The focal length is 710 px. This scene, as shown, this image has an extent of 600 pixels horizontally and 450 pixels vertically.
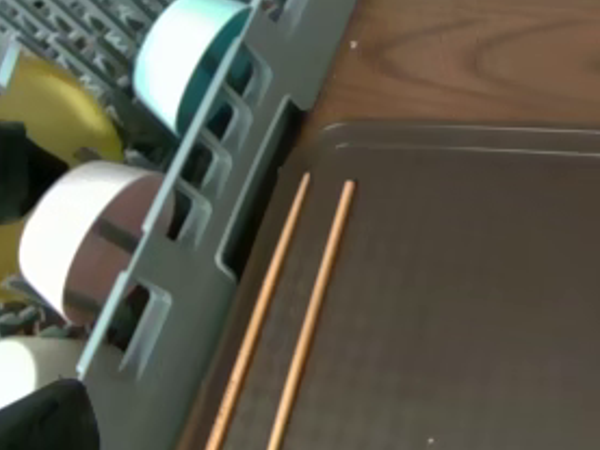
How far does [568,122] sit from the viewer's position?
0.477 m

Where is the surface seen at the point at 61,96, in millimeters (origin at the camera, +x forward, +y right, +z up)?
(579, -179, 100)

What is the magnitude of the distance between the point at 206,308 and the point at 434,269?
6.55 inches

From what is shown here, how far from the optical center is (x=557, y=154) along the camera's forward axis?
0.469 meters

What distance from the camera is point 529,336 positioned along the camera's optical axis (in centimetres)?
42.7

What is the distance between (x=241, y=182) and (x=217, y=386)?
0.484ft

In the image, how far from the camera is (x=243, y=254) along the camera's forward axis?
0.555 metres

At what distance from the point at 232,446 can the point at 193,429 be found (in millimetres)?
34

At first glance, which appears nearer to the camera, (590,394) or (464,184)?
(590,394)

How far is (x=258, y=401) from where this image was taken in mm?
501

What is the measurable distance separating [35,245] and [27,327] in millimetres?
153

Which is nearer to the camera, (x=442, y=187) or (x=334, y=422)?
(x=334, y=422)

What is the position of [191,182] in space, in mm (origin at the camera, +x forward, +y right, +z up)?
(524, -74, 31)

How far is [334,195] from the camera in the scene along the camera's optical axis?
0.545 meters

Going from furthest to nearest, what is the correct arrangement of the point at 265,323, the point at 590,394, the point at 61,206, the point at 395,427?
1. the point at 265,323
2. the point at 61,206
3. the point at 395,427
4. the point at 590,394

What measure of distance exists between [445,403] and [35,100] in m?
0.377

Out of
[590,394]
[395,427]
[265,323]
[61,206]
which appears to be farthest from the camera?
[265,323]

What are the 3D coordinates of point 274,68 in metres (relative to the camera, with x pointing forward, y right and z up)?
(0.553, -0.018, 0.122)

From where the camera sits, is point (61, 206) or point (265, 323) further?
point (265, 323)

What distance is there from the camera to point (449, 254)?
18.83 inches

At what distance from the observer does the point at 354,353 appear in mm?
481

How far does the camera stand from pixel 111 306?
1.531ft

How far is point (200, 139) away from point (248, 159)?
4.8 cm
